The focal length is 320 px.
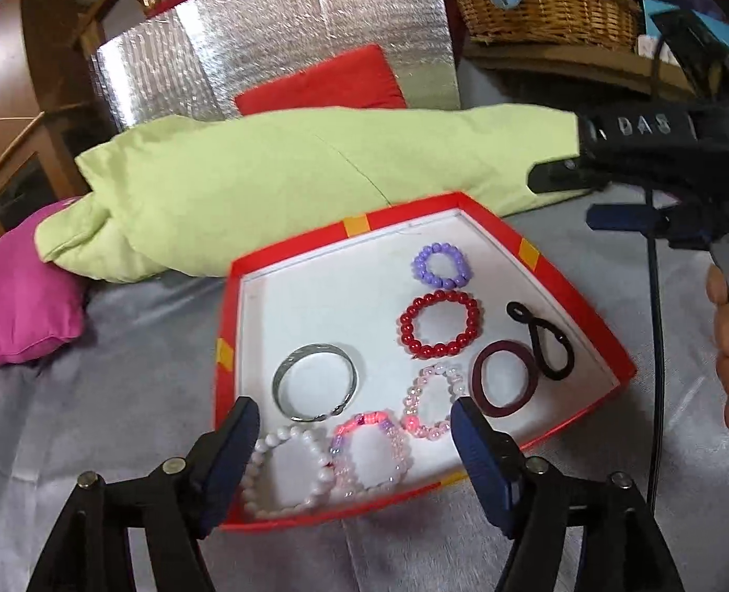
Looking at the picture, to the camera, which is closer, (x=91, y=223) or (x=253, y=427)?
(x=253, y=427)

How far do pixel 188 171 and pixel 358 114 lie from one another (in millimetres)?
198

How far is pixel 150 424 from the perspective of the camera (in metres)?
0.221

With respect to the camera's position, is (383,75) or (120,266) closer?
(120,266)

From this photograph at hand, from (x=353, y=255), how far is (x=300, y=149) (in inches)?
4.91

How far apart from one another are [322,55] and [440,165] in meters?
0.658

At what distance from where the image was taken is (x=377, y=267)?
0.304 meters

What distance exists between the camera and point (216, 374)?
0.696 feet

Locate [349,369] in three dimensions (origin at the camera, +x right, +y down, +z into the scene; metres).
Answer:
(-0.011, 0.052, 0.225)

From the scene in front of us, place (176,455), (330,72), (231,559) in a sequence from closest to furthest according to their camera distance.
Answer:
1. (231,559)
2. (176,455)
3. (330,72)

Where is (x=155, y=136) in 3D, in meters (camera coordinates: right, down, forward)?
(-0.299, -0.240, 0.353)

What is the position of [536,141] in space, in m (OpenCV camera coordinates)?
(0.218, -0.198, 0.330)

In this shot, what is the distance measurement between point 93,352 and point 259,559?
392 millimetres

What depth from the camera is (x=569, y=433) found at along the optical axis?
15.5 centimetres

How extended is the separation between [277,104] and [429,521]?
869 mm

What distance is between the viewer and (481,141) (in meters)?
0.325

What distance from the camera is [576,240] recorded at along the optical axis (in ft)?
0.981

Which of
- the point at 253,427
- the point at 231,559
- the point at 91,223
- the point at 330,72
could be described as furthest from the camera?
the point at 330,72

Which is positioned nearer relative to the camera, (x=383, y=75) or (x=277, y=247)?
(x=277, y=247)

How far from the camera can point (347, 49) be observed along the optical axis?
689mm

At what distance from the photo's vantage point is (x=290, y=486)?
168 mm

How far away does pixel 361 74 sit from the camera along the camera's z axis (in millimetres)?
690

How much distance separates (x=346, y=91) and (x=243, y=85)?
282mm
